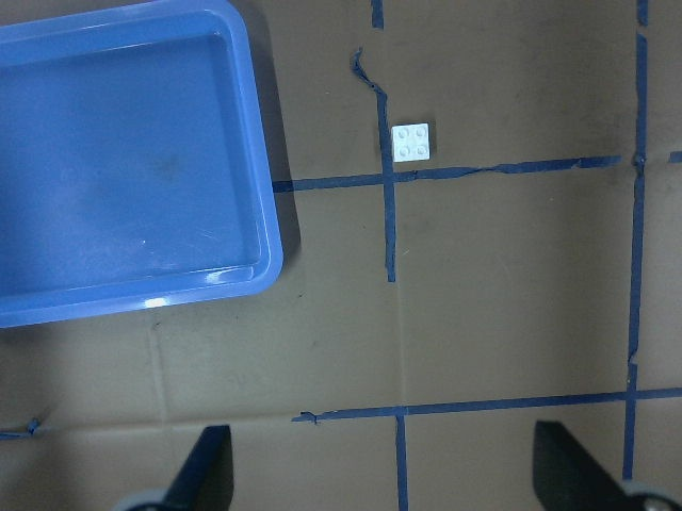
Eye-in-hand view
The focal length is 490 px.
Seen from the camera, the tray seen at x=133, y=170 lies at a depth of 47.2 cm.
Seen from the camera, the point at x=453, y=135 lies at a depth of 46.3 cm.
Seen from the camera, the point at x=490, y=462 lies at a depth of 52.3 cm.
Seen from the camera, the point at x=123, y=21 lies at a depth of 42.1 cm.
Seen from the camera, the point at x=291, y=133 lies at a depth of 46.5 cm.
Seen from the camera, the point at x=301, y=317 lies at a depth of 49.7 cm.
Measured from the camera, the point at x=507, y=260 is 48.4 cm away.
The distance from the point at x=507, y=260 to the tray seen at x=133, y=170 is 37.3 cm.
